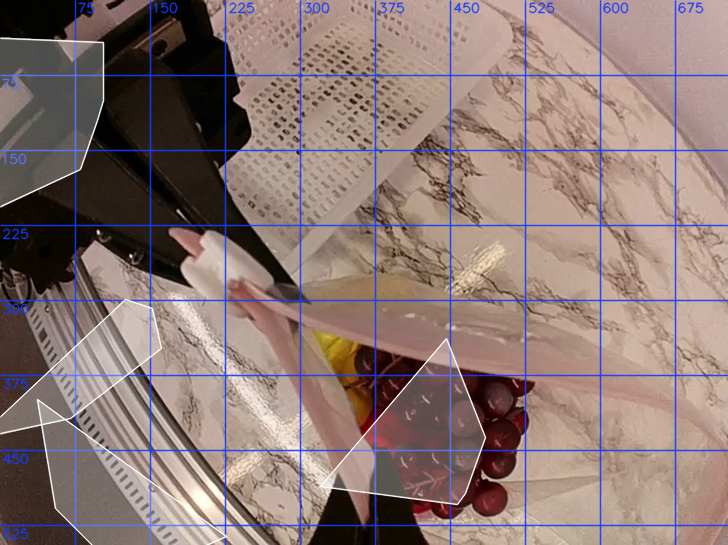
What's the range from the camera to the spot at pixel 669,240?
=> approximately 0.358 m
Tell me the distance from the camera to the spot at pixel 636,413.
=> approximately 0.332 m
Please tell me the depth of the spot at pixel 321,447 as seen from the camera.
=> approximately 0.361 m
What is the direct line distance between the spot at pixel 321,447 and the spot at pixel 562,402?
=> approximately 0.248 m
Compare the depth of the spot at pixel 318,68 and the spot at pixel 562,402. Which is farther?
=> the spot at pixel 318,68
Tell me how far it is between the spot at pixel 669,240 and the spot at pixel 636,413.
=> approximately 0.204 m
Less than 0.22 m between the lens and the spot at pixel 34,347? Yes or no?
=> no
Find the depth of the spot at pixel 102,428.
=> approximately 0.386 m
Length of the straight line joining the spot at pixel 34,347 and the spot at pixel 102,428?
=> approximately 0.165 m
